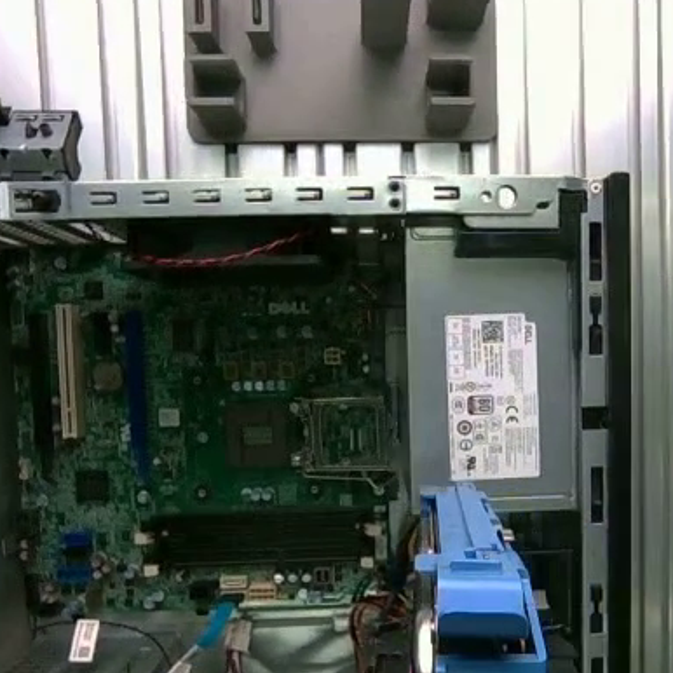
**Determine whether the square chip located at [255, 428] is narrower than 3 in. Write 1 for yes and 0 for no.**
1

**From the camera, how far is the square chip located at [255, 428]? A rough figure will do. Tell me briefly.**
About 18 in from the camera.

